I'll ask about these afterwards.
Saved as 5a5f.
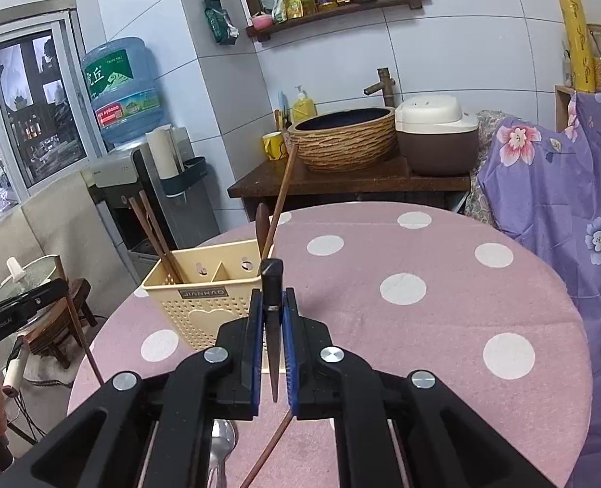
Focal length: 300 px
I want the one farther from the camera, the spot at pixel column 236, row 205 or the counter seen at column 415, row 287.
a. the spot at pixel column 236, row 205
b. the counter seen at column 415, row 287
a

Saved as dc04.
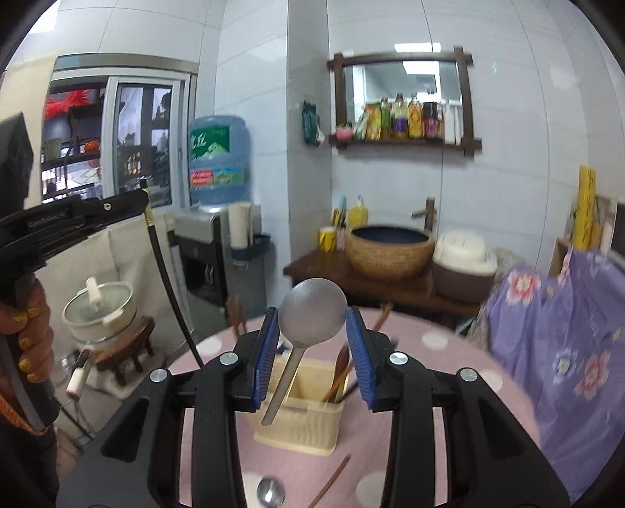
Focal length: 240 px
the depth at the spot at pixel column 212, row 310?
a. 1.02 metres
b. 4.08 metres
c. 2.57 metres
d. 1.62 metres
a

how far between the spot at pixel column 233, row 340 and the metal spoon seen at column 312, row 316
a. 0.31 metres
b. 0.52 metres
b

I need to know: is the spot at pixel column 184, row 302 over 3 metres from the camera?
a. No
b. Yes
a

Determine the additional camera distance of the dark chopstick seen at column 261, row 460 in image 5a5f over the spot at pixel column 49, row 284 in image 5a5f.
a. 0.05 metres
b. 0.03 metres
a

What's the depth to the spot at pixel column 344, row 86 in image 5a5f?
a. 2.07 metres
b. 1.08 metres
b

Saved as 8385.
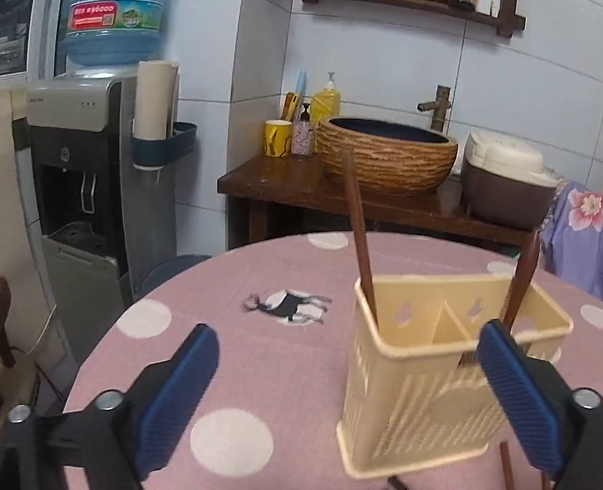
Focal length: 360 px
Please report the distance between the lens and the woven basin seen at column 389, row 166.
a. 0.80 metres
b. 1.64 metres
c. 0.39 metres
a

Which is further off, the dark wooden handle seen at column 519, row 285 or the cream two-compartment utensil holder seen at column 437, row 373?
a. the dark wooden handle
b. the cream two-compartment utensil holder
a

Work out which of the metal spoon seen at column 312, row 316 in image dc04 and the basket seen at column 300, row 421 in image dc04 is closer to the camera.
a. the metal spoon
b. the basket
a

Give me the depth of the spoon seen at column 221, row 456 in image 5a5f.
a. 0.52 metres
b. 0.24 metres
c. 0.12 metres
b

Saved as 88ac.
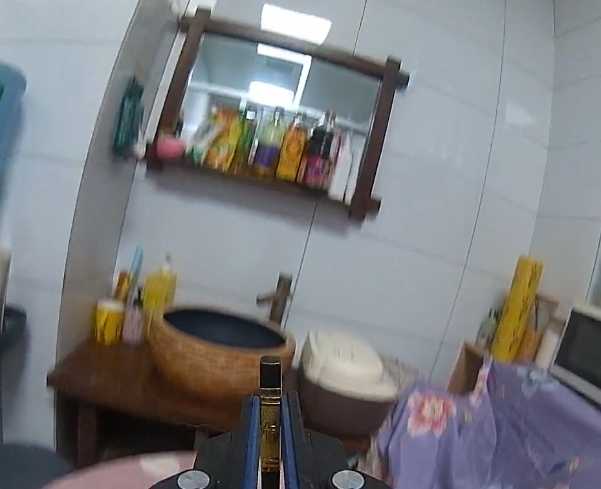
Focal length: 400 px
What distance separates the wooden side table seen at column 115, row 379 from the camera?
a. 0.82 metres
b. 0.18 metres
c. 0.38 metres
a

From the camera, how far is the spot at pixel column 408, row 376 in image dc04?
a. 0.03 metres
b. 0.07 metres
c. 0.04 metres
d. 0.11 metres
b

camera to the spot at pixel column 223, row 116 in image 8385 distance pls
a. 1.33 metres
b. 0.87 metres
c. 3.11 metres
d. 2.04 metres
b

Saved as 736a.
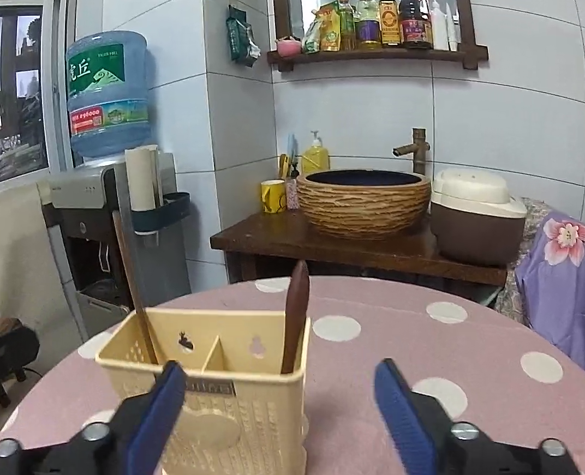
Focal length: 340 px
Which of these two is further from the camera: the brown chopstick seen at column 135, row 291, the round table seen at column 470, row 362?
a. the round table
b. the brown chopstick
a

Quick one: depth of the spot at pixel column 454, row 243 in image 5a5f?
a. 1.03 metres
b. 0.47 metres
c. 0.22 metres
b

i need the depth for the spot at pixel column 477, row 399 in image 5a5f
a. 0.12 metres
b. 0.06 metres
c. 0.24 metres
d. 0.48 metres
c

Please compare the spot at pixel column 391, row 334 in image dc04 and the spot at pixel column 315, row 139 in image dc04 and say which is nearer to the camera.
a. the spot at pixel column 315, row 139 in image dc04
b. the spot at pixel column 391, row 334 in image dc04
b

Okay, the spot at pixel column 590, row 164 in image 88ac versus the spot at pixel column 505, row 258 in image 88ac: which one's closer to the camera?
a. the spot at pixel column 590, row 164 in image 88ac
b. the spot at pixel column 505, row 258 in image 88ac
a

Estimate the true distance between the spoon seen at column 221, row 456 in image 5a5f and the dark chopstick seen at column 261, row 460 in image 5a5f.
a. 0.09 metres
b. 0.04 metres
b

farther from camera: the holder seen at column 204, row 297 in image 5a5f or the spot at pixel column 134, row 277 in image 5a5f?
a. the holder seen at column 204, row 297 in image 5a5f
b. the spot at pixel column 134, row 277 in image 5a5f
b

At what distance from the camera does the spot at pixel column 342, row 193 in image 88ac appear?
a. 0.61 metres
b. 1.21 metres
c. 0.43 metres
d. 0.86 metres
b

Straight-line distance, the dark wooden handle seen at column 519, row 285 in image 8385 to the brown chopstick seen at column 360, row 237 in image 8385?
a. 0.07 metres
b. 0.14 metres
b

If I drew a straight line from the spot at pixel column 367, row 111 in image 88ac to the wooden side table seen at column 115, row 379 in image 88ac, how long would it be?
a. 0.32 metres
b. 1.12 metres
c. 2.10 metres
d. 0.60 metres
b

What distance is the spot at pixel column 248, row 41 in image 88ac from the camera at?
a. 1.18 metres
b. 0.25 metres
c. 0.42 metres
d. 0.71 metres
a

